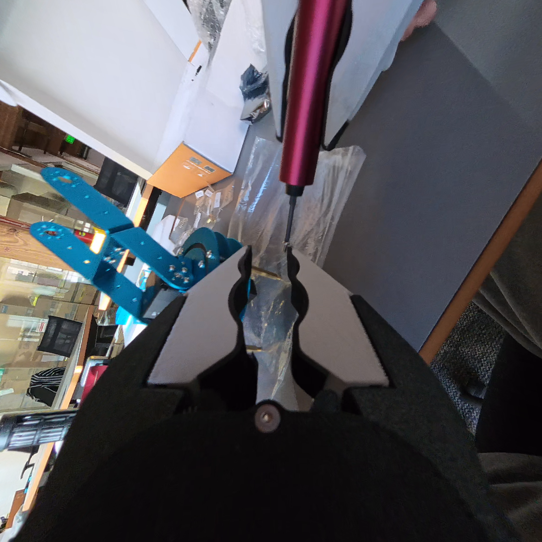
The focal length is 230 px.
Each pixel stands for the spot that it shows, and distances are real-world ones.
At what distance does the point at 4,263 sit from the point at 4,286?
34.4 centimetres

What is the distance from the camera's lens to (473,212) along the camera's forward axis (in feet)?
0.403

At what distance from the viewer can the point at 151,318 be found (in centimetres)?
19.0

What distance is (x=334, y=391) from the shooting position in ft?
0.208

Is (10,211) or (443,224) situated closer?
(443,224)

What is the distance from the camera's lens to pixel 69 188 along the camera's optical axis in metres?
0.161

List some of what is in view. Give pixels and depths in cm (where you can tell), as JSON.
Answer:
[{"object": "blue metal robot-arm assembly", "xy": [117, 249]}, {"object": "grey table", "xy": [425, 176], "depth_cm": 14.7}]

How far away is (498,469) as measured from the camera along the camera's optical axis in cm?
25.5

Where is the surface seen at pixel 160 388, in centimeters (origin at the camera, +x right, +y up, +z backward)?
(-3.0, -3.2, -6.2)

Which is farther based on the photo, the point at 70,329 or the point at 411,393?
the point at 70,329

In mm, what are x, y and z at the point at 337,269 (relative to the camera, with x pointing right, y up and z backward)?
(52, 1, -178)

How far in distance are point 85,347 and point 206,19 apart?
6.071 ft

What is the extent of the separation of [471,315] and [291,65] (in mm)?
848

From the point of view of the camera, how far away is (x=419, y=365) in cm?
6.7

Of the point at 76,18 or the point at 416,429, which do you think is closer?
the point at 416,429

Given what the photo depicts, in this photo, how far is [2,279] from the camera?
3364 millimetres

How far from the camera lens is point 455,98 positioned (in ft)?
0.477

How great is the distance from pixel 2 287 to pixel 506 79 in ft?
17.294
